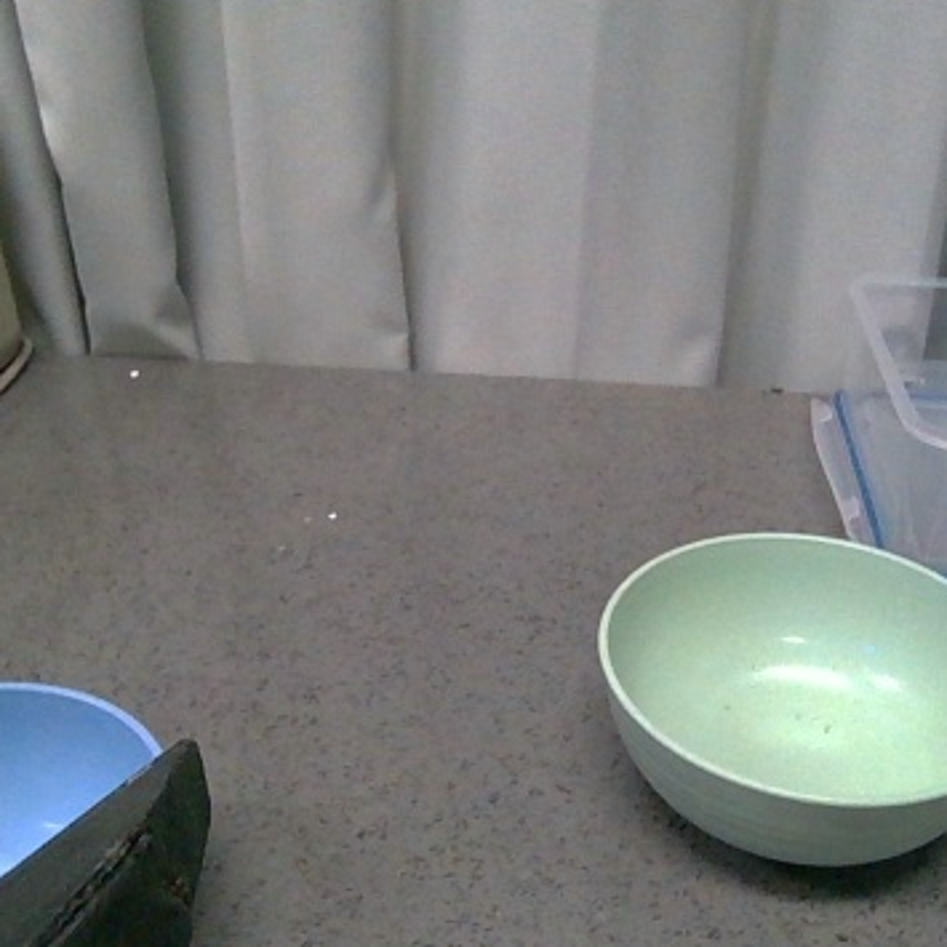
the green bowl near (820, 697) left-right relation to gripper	right
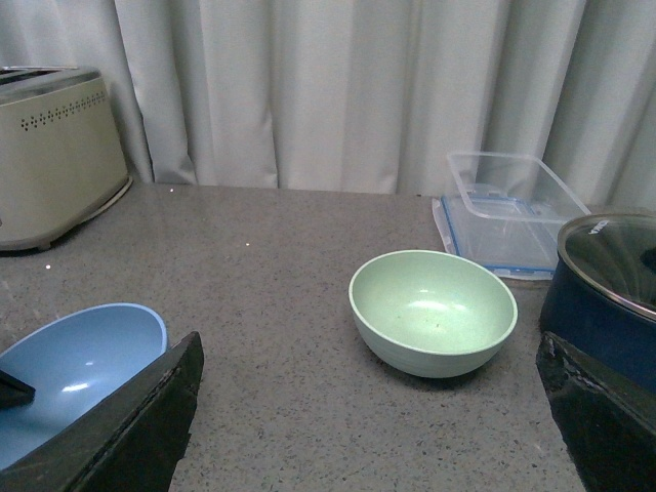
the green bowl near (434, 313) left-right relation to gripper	right
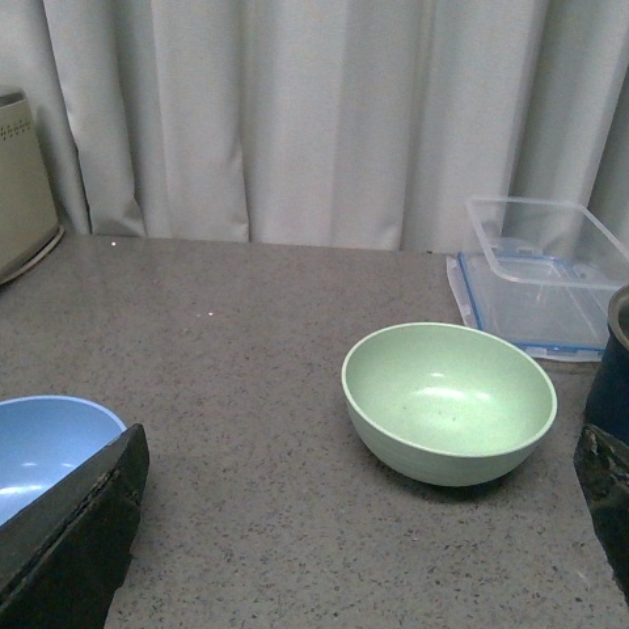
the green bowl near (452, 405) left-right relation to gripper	right
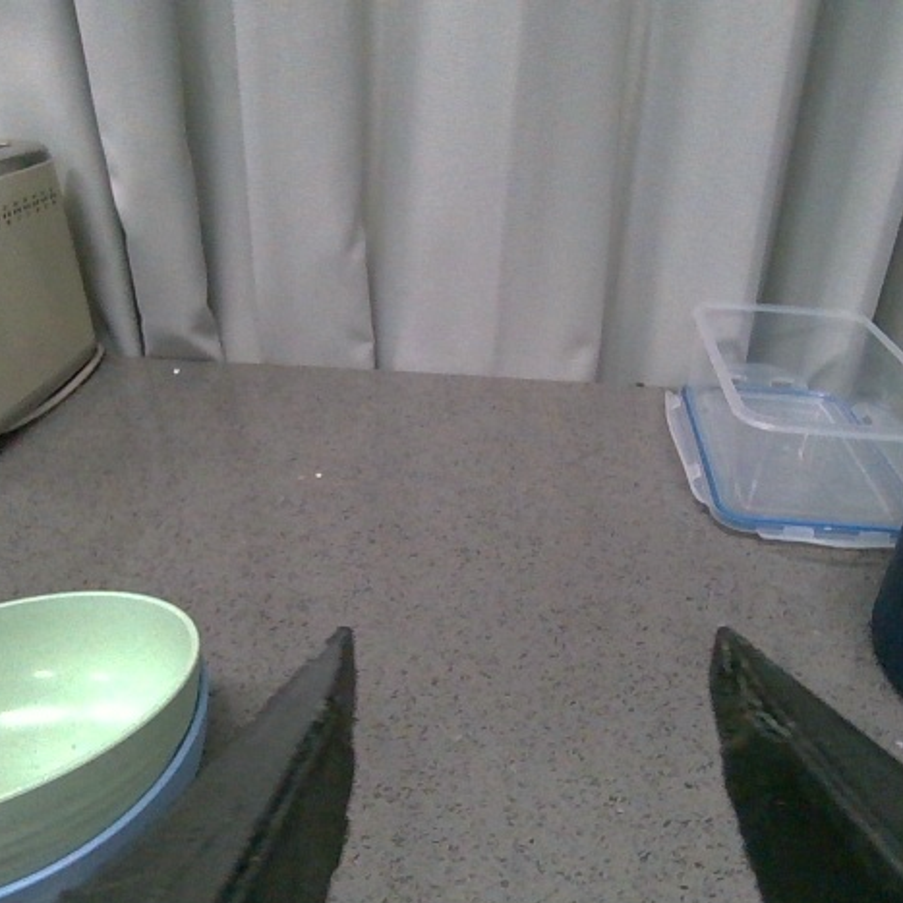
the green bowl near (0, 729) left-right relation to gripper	left
